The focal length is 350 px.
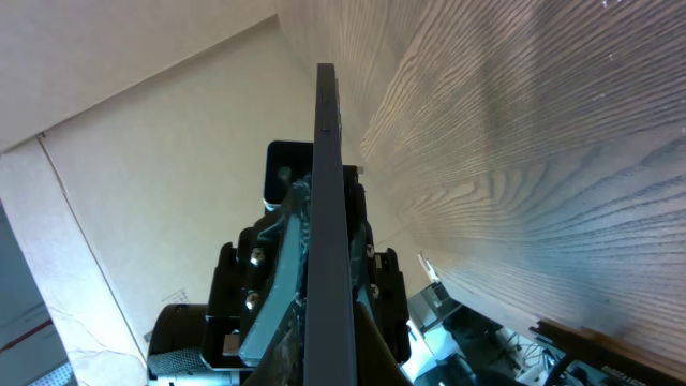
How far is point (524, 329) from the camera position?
520 mm

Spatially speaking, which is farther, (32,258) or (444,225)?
(32,258)

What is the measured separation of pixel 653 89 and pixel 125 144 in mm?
989

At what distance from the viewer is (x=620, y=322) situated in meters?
0.303

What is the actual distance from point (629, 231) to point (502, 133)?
0.391 ft

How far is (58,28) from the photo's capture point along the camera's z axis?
579mm

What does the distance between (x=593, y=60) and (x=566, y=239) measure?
171 millimetres

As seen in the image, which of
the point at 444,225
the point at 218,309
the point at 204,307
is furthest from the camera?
the point at 444,225

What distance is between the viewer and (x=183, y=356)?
21.4 cm

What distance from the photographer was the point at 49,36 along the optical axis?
586 mm

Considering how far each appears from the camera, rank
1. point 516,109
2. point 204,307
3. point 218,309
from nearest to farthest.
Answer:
point 218,309
point 204,307
point 516,109

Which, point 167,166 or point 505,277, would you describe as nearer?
point 505,277

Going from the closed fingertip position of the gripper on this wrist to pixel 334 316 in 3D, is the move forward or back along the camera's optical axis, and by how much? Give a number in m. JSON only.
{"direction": "back", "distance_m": 0.026}

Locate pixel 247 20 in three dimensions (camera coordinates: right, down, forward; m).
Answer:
(-0.216, -0.397, 0.805)

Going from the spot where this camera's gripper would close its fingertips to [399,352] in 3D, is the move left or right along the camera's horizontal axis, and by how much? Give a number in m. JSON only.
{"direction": "right", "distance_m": 0.030}

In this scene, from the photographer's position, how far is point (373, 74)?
49.7cm

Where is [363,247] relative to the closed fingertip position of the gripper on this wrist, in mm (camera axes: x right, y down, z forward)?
(9, -15, 27)

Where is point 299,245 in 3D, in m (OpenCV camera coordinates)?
(-0.013, 0.018, 0.115)

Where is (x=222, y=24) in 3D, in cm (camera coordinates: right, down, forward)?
(-26.2, -37.3, 77.1)

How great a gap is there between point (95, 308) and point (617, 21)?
41.68 inches

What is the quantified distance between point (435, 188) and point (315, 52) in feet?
1.276

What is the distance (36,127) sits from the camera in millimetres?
792

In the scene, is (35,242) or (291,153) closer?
(291,153)

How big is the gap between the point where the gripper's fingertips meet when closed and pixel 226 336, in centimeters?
10.3

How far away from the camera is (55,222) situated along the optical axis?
0.853 metres

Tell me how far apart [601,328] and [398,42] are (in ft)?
1.168

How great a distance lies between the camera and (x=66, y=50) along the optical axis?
24.85 inches
